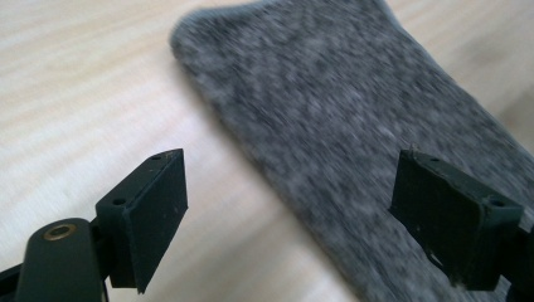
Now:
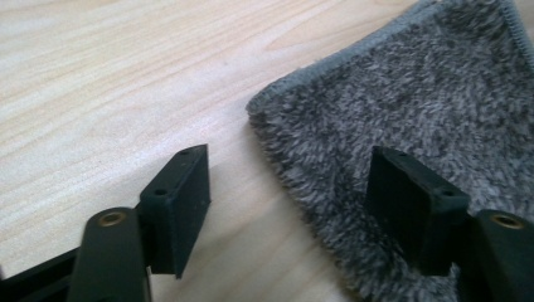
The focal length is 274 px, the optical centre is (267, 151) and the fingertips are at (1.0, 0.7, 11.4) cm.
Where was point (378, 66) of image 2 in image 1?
[272, 16]
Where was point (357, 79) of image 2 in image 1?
[255, 25]
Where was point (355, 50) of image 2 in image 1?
[254, 6]
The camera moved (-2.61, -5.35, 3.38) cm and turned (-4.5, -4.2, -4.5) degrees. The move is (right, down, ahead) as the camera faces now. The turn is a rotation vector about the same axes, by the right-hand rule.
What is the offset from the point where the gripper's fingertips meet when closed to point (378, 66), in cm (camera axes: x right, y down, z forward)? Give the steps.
Match in image 1: (272, 16)
Lens distortion: small
Without the rotation = (272, 16) rotated by (4.5, 4.2, 4.5) degrees = (305, -11)
Parallax in y = -11 - 66 = -77 px
Pixels from centre = -11 - 151 = -162 px
Depth = (focal length * move down - pixels from centre * move ahead) / parallax = (274 * (-5.35) - (-162) * 3.38) / (-77) = (-1465.9 - (-547.56)) / (-77) = -918.34 / (-77) = 11.9 cm
Right of the camera = (x - centre x) * depth / focal length = (378 - 267) * 11.9 / 274 = 4.8 cm
Down from the camera = (y - centre y) * depth / focal length = (66 - 151) * 11.9 / 274 = -3.7 cm
From the fingertips = (right, down, depth) - fingertips = (4.8, -3.7, 11.9) - (1.0, 0.7, 11.4) = (3.8, -4.4, 0.5) cm
Would the fingertips close on that exact spot? no
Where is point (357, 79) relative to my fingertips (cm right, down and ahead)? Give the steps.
Match in image 1: (255, 25)
Lens distortion: small
Without the rotation = (255, 25) rotated by (4.5, 4.2, 4.5) degrees = (286, -2)
Parallax in y = -2 - 79 = -81 px
Pixels from centre = -2 - 151 = -153 px
Depth = (focal length * move down - pixels from centre * move ahead) / parallax = (274 * (-5.35) - (-153) * 3.38) / (-81) = (-1465.9 - (-517.14)) / (-81) = -948.76 / (-81) = 11.7 cm
Right of the camera = (x - centre x) * depth / focal length = (357 - 267) * 11.7 / 274 = 3.8 cm
Down from the camera = (y - centre y) * depth / focal length = (79 - 151) * 11.7 / 274 = -3.1 cm
From the fingertips = (right, down, depth) - fingertips = (3.8, -3.1, 11.7) - (1.0, 0.7, 11.4) = (2.8, -3.8, 0.3) cm
Would the fingertips close on that exact spot? no
